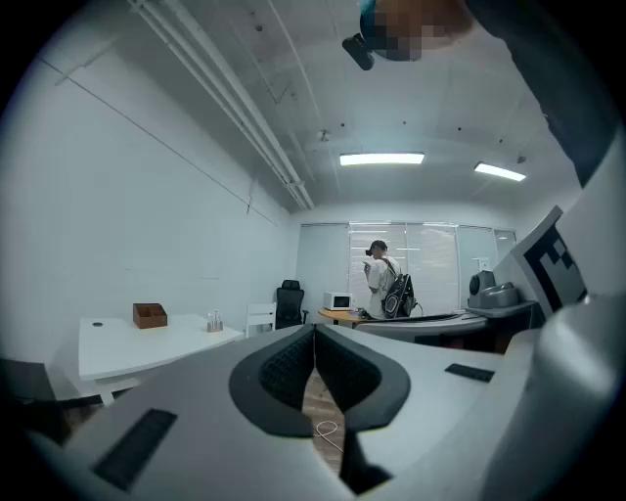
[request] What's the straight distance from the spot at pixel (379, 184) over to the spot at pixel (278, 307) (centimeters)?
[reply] Roughly 319.7 centimeters.
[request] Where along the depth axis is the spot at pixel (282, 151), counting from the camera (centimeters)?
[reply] The depth is 167.2 centimeters.
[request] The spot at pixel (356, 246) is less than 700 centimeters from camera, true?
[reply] Yes.
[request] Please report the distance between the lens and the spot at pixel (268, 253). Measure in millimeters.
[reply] Roughly 2492 millimeters from the viewpoint.
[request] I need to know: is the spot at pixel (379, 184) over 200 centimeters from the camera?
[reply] Yes.
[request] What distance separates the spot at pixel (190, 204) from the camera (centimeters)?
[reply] It's about 115.2 centimeters away.
